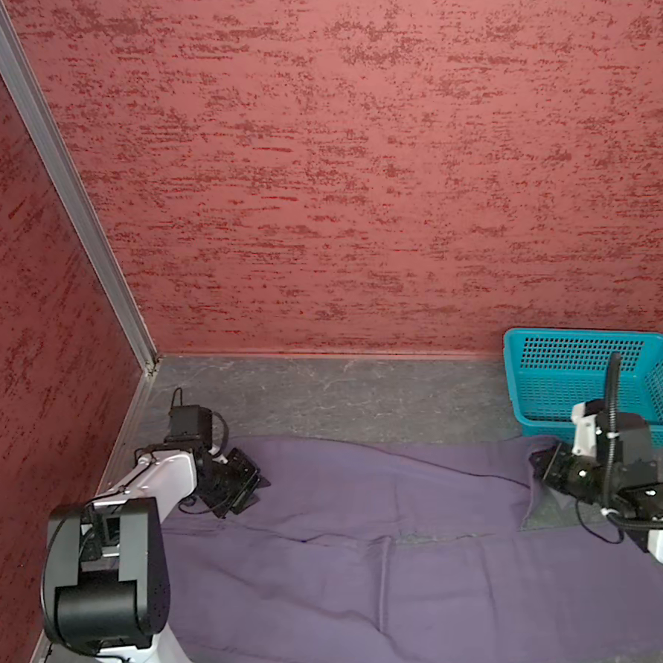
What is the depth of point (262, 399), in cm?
116.7
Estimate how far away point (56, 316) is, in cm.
93.5
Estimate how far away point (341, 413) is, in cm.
113.7
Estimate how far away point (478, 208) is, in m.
0.979
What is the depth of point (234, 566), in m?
0.913
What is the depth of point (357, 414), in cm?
113.9
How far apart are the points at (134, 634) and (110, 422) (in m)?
0.746
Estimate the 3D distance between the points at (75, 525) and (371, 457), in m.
0.620
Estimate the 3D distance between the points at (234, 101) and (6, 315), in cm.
47.6
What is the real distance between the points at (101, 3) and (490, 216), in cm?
66.8
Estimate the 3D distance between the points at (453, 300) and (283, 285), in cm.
36.0
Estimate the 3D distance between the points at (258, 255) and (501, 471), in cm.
63.3
